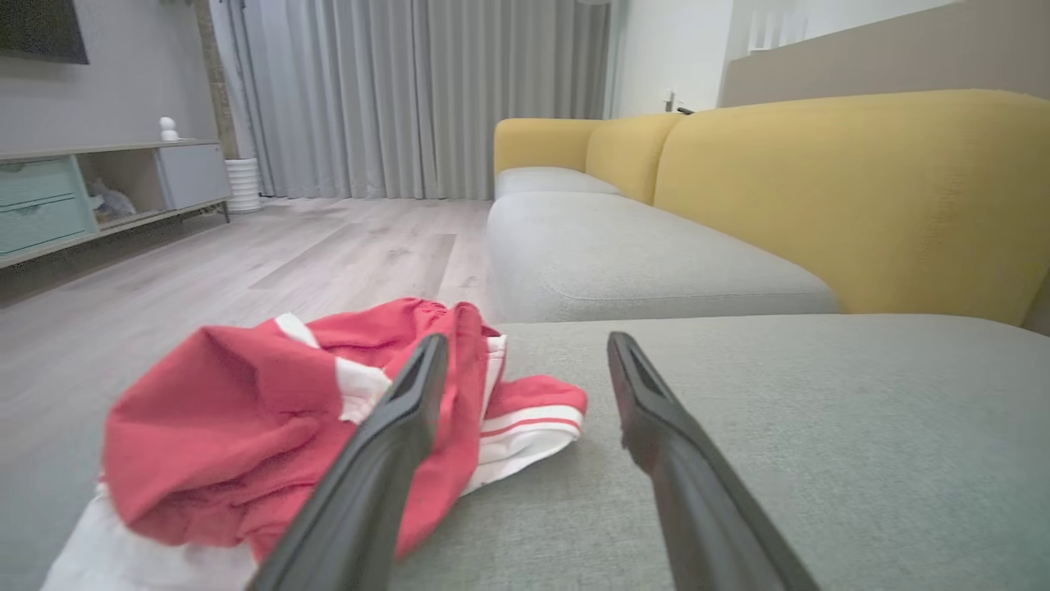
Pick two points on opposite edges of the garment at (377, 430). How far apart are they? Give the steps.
Real size: about 21.8 cm
Edges: (104, 468), (586, 402)
Apparent size = sqrt((586 - 104)^2 + (468 - 402)^2) = 486 px
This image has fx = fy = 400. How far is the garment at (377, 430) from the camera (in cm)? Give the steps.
Distance from the camera = focal length * real size / apparent size = 400 * 21.8 / 486 = 17.9 cm
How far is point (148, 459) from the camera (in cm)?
14.0
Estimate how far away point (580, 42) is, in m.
3.200
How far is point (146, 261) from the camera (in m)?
1.764
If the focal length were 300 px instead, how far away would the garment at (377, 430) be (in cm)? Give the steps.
Distance from the camera = focal length * real size / apparent size = 300 * 21.8 / 486 = 13.5 cm
